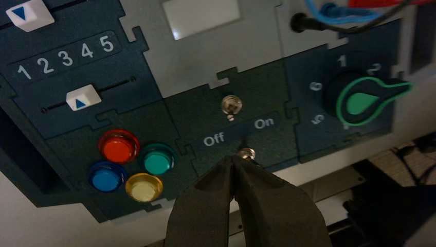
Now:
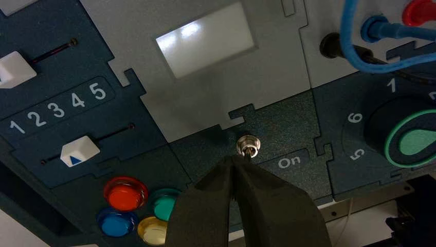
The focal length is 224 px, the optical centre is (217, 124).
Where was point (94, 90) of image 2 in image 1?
[103, 43]
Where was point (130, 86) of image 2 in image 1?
[136, 42]
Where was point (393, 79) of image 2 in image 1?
[343, 56]
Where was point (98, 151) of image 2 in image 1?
[100, 100]
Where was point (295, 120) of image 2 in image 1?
[270, 85]
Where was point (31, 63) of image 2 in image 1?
[51, 10]
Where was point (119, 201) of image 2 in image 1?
[112, 151]
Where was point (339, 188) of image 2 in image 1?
[304, 151]
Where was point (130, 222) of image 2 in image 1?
[120, 177]
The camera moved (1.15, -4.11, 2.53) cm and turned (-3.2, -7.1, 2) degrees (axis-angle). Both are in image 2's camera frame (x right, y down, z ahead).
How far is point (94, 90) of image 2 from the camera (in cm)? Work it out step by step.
Same point in image 1: (103, 43)
Lens distortion: small
Without the rotation = (103, 43) rotated by (3.2, 7.1, -2) degrees = (131, 37)
Shift in y = 37 - 90 = -53 px
Pixels from centre = 37 - 124 = -87 px
Depth = (focal length · move down - pixels from centre · move ahead) / shift = (224 · (-4.11) - (-87) · 2.53) / (-53) = (-920.64 - (-220.11)) / (-53) = -700.53 / (-53) = 13.2 cm
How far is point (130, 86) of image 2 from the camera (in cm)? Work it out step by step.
Same point in image 1: (136, 42)
Lens distortion: small
Without the rotation = (136, 42) rotated by (3.2, 7.1, -2) degrees = (162, 33)
Shift in y = 33 - 86 = -53 px
Pixels from centre = 33 - 124 = -91 px
Depth = (focal length · move down - pixels from centre · move ahead) / shift = (224 · (-4.11) - (-91) · 2.53) / (-53) = (-920.64 - (-230.23)) / (-53) = -690.41 / (-53) = 13.0 cm
